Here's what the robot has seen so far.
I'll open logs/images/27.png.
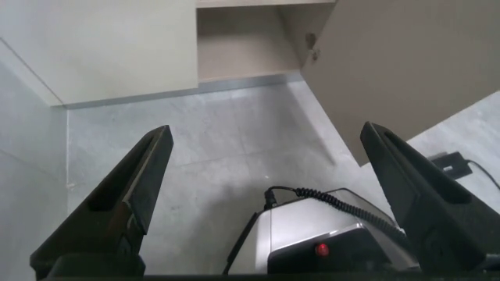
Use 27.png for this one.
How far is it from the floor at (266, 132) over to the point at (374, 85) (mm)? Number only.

410

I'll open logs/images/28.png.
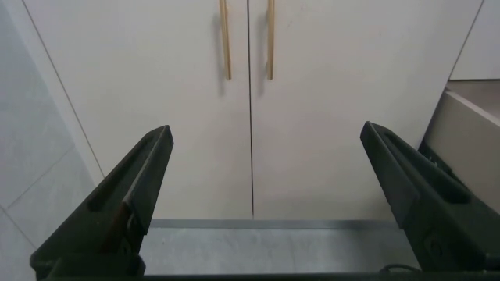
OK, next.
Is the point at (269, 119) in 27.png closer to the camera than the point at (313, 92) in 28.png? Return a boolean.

false

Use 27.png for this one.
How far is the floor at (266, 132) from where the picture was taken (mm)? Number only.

938

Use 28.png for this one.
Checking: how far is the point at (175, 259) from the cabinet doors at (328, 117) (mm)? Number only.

598

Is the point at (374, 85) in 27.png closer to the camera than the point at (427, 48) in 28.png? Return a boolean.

false

